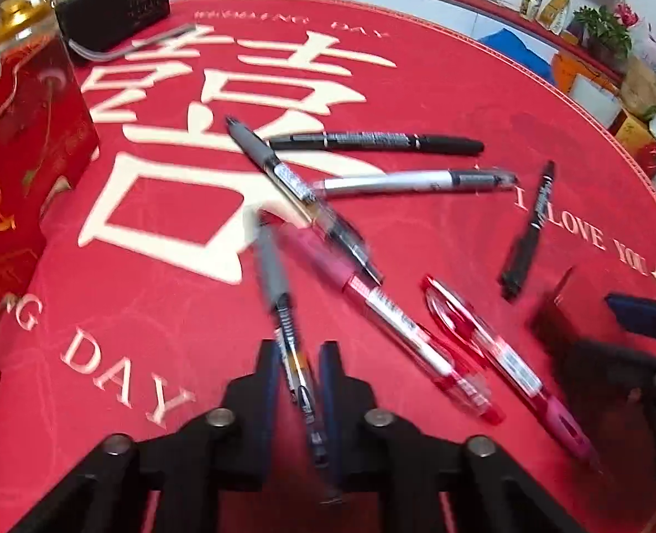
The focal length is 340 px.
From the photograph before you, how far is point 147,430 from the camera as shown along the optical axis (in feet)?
0.35

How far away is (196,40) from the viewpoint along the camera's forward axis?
28.1 centimetres

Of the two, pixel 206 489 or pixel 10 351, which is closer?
pixel 206 489

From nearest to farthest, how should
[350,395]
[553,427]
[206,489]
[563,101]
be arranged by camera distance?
[206,489] → [350,395] → [553,427] → [563,101]

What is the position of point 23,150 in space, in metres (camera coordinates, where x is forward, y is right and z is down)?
(0.112, -0.151, -0.060)

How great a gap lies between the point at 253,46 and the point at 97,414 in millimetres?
322

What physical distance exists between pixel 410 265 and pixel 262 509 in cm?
12.3

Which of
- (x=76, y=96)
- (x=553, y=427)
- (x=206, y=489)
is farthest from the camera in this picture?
(x=76, y=96)

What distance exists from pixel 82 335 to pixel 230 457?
10.4 centimetres

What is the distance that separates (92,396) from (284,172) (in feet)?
0.46

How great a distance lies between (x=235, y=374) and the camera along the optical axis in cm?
12.4

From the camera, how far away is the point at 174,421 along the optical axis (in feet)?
0.36

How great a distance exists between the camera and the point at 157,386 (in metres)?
0.12

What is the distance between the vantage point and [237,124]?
19.0 centimetres

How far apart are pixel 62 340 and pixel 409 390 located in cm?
15.5

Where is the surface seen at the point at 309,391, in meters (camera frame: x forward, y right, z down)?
(0.120, -0.006, 0.046)

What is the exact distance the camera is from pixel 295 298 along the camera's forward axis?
144 mm

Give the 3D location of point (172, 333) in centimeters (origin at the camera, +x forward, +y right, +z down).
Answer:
(12.9, -6.5, 2.8)

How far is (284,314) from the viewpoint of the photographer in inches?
5.27

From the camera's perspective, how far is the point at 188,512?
1.85 inches

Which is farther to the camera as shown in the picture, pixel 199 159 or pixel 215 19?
pixel 215 19

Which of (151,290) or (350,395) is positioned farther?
(151,290)

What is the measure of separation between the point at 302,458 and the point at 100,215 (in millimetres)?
160
